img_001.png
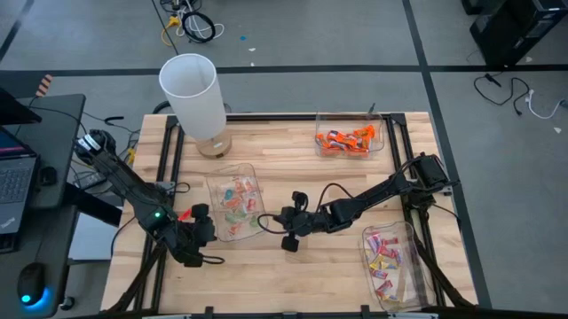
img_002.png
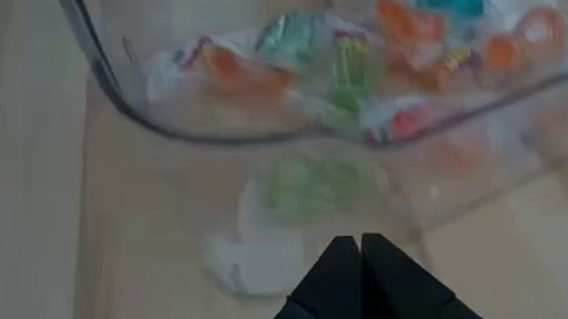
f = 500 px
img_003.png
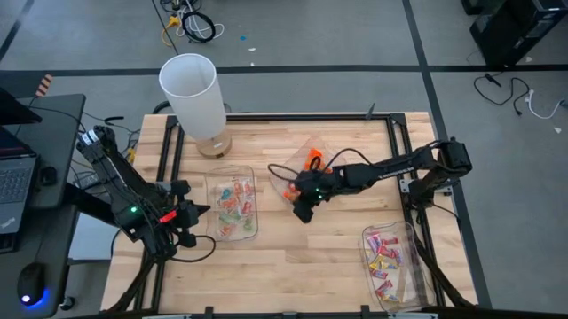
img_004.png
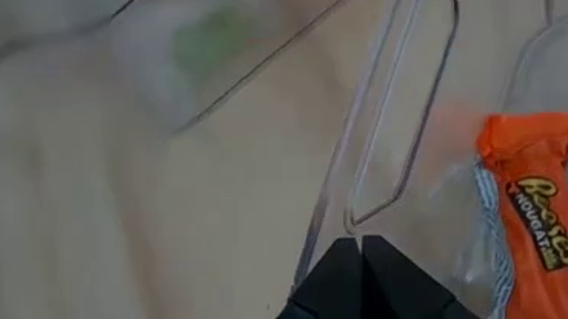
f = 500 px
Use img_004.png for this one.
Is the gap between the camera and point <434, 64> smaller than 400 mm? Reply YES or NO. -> YES.
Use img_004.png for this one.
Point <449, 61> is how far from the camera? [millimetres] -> Point <449, 61> sits about 212 mm away.
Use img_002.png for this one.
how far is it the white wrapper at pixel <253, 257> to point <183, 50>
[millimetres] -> Around 131 mm, point to point.
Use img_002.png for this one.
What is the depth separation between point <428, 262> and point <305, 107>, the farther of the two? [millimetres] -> Around 51 mm deeper.
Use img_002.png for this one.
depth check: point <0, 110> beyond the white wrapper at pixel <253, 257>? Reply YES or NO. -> YES.
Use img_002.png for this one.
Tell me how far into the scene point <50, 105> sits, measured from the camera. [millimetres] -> About 250 mm from the camera.
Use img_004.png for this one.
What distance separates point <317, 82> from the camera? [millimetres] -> Estimated at 239 mm.
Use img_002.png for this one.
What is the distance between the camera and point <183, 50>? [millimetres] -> Around 275 mm.
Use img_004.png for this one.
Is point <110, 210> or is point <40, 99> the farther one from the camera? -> I think point <40, 99>.
